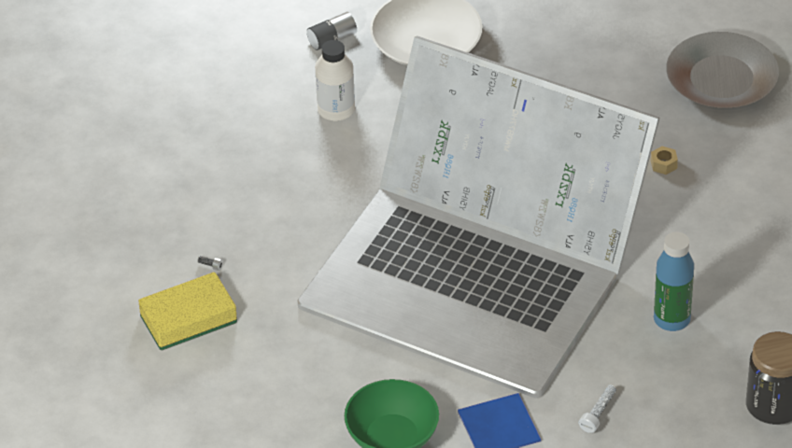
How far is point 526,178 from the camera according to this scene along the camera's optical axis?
12.246 ft

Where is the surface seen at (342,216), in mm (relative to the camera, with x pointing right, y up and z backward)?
(-69, 10, -3805)

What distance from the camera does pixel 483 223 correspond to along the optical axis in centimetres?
377.1

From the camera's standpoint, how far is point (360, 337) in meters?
3.659

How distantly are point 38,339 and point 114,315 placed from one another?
9.9 centimetres

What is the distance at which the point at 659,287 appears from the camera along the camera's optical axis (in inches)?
142.13

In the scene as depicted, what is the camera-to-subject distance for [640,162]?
12.023ft

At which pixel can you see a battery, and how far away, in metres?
(332, 30), 4.011 metres

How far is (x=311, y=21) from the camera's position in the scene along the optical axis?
4066 millimetres

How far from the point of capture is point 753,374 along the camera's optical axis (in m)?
3.502

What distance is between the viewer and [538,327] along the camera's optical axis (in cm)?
364.6

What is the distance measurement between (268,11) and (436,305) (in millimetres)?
609

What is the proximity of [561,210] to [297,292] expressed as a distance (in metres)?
0.347

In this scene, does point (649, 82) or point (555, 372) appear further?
point (649, 82)

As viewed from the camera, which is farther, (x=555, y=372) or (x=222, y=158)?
(x=222, y=158)

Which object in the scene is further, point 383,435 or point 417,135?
point 417,135

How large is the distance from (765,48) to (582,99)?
16.14 inches

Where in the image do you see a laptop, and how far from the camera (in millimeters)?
[489, 219], 3765 millimeters

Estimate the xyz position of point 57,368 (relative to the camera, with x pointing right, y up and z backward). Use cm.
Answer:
(-41.4, -17.7, -363.5)
